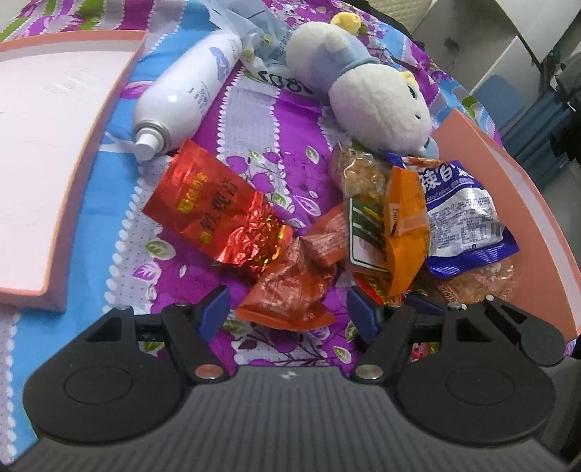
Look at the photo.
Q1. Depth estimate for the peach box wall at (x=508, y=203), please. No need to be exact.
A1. ~23cm.

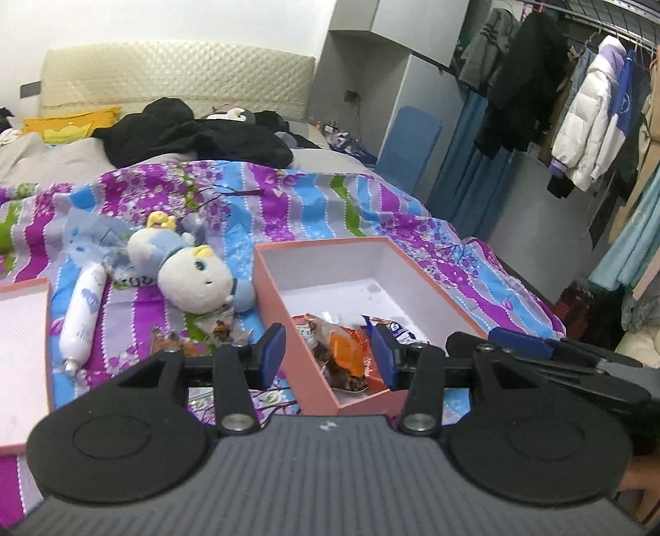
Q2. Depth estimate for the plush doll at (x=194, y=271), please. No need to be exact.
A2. ~47cm.

